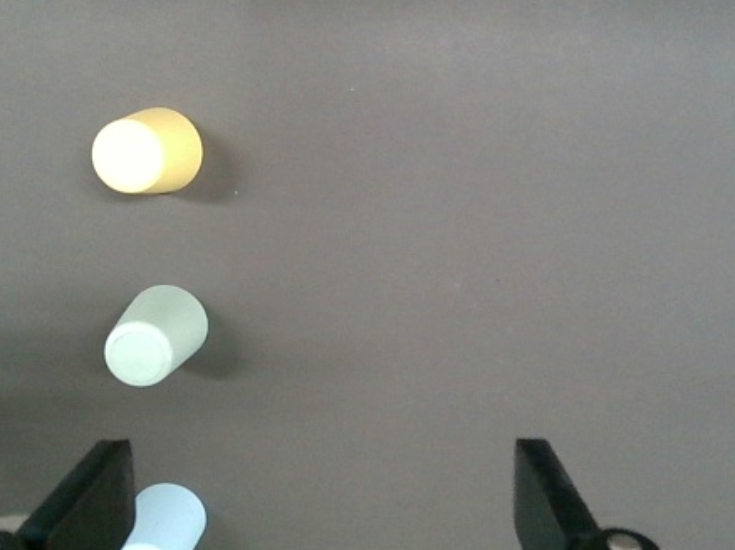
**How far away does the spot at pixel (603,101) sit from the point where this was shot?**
Estimated at 22.7 in.

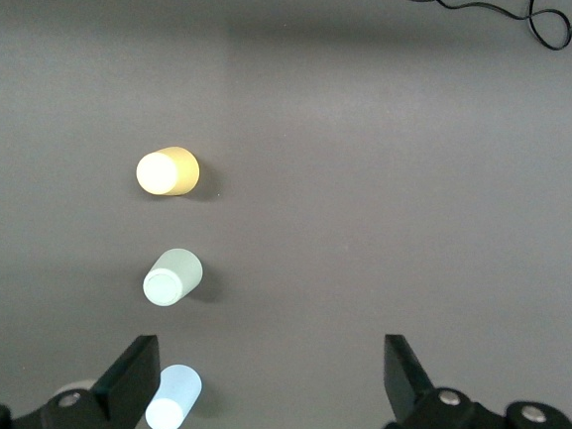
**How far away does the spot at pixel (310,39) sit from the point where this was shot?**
Estimated at 22.6 in.

